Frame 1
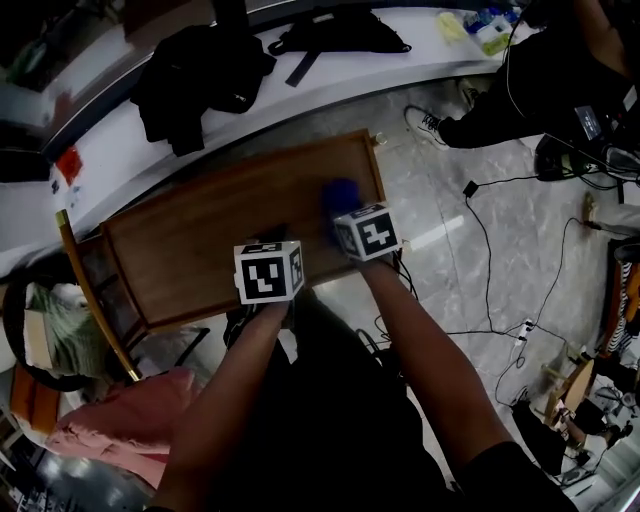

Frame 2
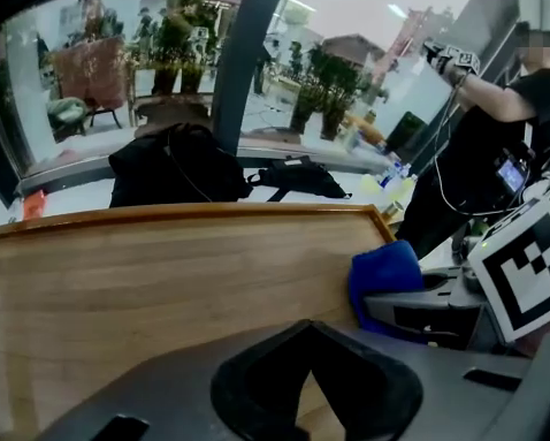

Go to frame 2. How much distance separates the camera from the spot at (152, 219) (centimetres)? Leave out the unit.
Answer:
16.7
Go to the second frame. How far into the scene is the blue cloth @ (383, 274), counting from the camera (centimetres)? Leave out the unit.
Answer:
14.8
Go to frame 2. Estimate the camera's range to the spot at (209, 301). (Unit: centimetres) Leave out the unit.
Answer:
14.1
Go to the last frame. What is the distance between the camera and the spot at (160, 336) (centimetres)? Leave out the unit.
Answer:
11.3
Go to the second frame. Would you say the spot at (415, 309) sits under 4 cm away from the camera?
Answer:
nope
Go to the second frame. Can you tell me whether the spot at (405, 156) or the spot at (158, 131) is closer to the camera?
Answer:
spot at (158, 131)
